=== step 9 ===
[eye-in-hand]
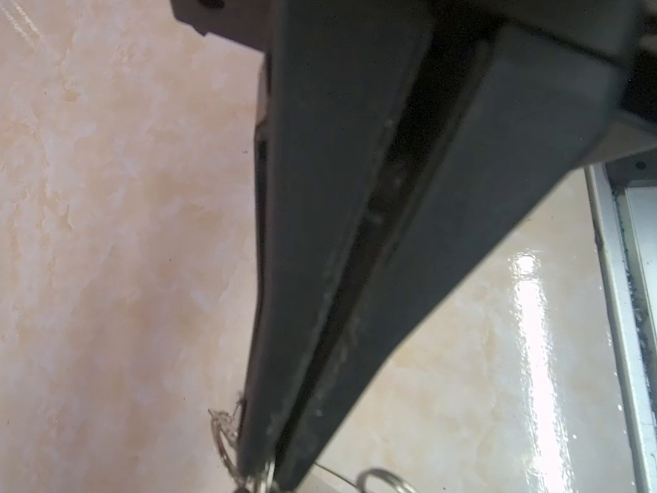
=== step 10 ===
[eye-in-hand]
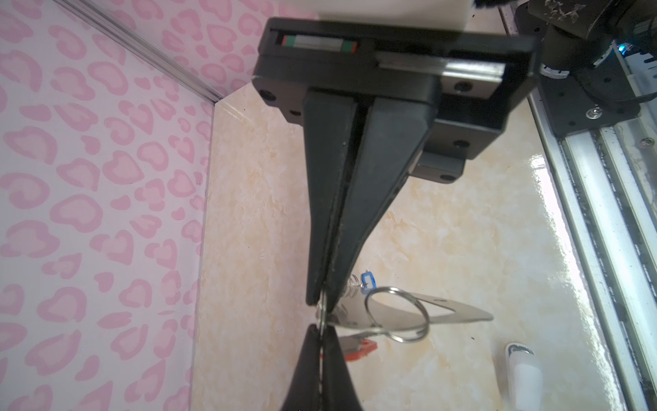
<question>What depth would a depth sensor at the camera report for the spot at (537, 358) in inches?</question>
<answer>10.4 inches</answer>
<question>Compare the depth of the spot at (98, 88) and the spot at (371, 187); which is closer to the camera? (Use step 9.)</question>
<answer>the spot at (371, 187)</answer>
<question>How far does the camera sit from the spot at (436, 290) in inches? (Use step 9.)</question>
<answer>2.7 inches</answer>
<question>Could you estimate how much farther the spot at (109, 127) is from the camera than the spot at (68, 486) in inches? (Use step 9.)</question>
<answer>4.5 inches</answer>
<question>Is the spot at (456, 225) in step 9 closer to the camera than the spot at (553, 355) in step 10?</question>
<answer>yes</answer>
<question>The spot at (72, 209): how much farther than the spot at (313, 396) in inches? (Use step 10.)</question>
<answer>15.0 inches</answer>
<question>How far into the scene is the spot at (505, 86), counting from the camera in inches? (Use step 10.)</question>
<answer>3.2 inches</answer>
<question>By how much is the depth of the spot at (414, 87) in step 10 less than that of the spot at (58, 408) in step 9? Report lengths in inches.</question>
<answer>9.2 inches</answer>
